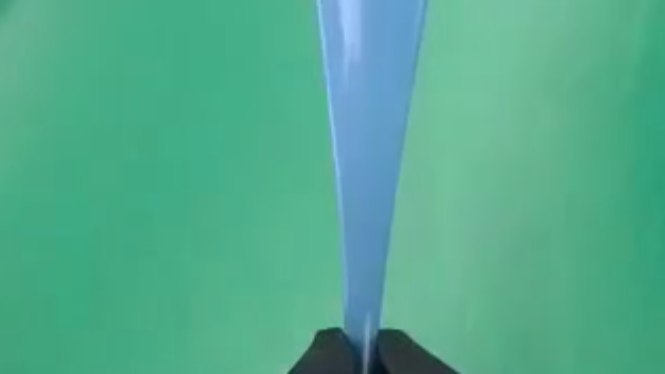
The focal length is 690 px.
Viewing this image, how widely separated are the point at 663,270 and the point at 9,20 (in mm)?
287

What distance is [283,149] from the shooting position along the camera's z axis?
260 mm

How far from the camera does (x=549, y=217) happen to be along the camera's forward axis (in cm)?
23.2

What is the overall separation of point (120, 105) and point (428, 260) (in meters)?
0.141

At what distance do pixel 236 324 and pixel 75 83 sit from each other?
13.3 cm

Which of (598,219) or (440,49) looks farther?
(440,49)

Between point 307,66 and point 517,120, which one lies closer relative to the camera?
point 517,120

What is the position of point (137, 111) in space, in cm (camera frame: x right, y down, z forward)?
(-7.9, -3.0, 27.8)

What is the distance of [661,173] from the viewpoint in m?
0.234

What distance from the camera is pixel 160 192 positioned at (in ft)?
0.849

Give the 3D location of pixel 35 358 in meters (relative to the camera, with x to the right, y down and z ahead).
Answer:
(-0.105, 0.060, 0.234)

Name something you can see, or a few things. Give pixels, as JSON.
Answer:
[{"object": "blue utensil handle", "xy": [362, 107]}]

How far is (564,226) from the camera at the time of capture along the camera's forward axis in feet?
0.754

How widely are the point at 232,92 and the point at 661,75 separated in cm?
15.8

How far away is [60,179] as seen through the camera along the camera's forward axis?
26.8cm

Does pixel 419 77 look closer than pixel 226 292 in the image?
No

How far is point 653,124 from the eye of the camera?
0.243 m

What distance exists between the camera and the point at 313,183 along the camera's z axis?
0.823 ft
